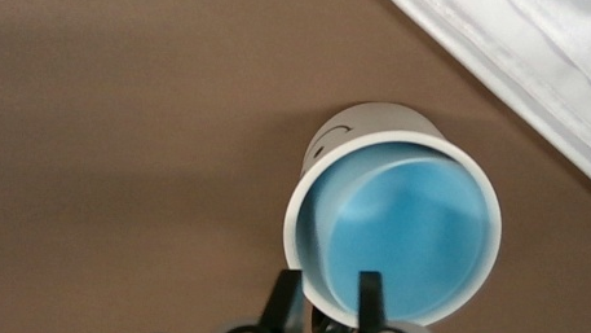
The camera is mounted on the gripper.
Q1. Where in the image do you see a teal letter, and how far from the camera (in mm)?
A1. I can't answer that: there isn't a teal letter in the photo.

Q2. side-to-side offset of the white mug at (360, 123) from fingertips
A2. Right: 10 mm.

